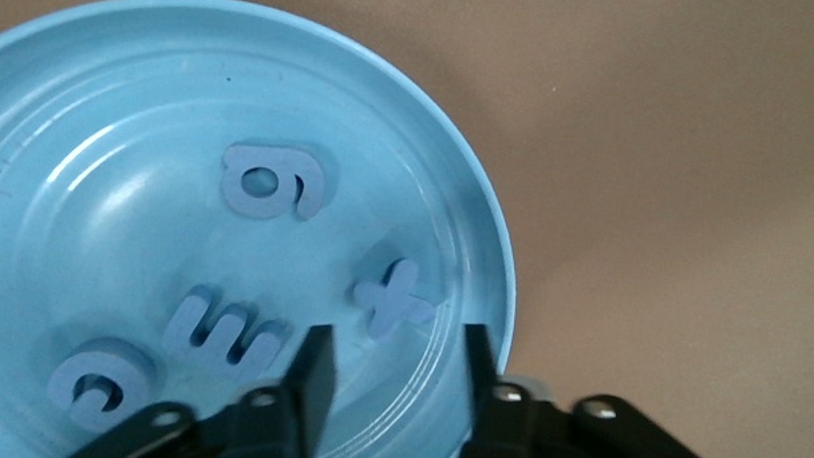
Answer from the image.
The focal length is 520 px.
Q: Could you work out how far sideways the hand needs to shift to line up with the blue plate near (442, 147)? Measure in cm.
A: Right: 1.4 centimetres
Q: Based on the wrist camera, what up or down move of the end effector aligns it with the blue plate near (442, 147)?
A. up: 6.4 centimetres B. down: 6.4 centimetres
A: A
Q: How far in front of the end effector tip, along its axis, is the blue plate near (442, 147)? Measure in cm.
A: 1.0 centimetres
